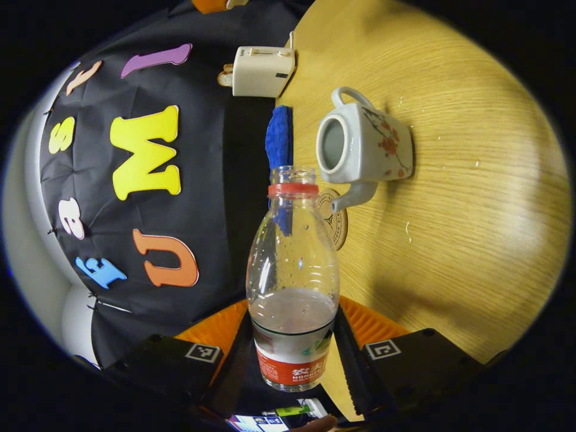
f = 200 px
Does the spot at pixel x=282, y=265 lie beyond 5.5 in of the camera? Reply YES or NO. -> NO
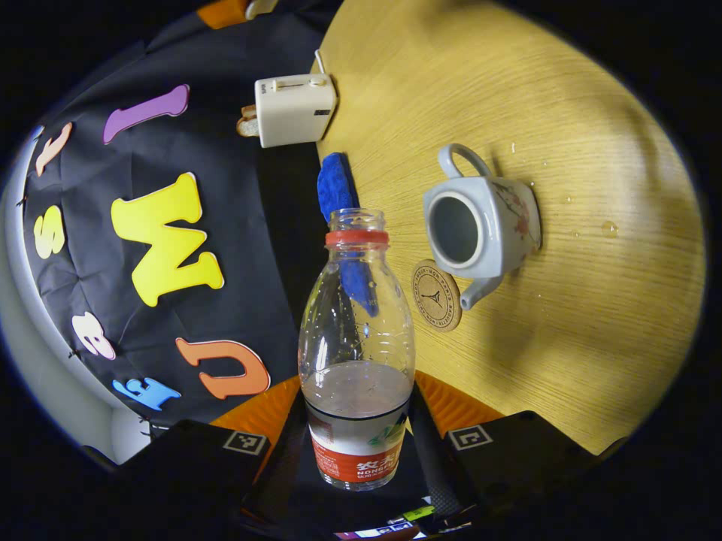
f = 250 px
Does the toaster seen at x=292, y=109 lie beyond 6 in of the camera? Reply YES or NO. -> YES
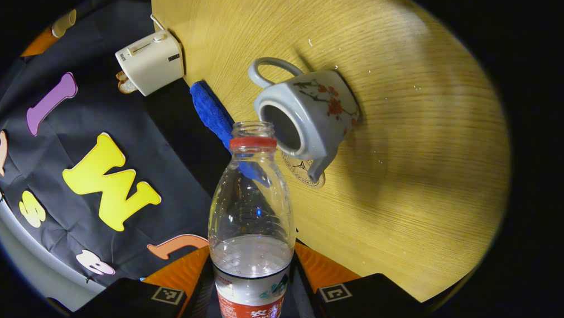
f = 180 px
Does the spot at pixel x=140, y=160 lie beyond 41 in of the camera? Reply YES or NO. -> NO
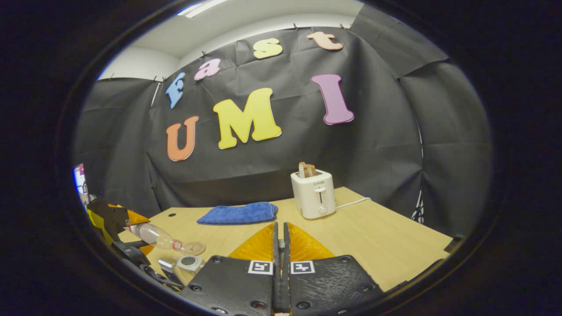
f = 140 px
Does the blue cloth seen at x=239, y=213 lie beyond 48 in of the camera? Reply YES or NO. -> NO
